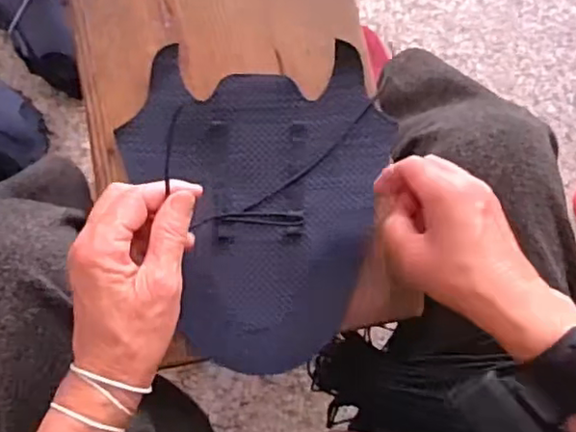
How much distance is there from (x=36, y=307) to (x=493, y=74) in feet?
2.527

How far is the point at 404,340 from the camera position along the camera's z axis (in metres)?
0.490

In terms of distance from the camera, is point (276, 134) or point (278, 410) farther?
point (278, 410)

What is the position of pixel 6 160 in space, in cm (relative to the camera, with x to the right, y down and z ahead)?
(-36.6, -7.2, 80.1)

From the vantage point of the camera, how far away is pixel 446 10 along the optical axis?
954 millimetres

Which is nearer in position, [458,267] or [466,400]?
[458,267]

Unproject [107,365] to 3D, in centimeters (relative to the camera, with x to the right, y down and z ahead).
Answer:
(-10.0, 8.3, 34.1)

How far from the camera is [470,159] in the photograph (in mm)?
456

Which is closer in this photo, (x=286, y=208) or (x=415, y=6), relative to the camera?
(x=286, y=208)

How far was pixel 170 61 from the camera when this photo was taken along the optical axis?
19.39 inches

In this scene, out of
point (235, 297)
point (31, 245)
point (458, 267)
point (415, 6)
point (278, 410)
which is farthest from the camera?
point (415, 6)

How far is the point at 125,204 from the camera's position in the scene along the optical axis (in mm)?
355

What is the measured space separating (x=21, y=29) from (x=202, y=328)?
0.584 metres

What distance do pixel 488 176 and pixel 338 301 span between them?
0.469 feet

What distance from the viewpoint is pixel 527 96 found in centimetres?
94.4

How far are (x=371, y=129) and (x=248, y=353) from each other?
0.196 m

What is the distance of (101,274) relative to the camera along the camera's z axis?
1.114 feet

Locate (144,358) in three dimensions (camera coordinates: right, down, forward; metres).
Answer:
(-0.079, 0.079, 0.342)

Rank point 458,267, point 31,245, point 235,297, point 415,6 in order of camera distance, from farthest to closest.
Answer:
point 415,6
point 235,297
point 31,245
point 458,267

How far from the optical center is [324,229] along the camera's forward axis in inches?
18.47

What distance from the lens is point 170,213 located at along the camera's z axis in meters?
0.367

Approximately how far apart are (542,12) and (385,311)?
2.342 ft
